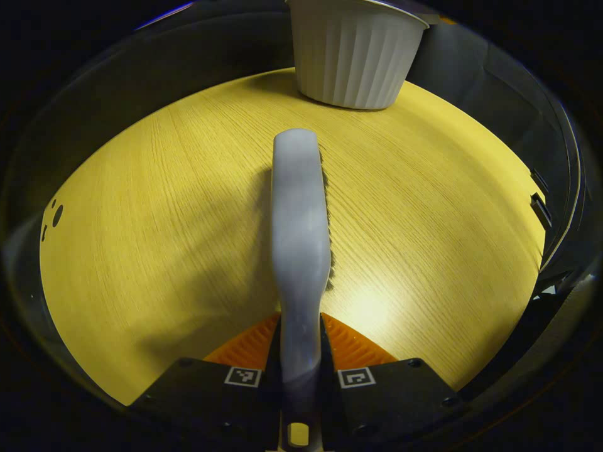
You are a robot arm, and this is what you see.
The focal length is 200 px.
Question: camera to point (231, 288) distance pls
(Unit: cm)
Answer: around 11.6cm

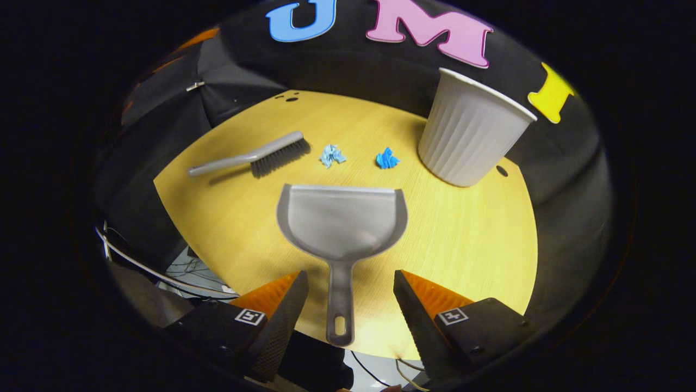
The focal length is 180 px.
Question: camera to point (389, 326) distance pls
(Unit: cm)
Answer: around 20.4cm

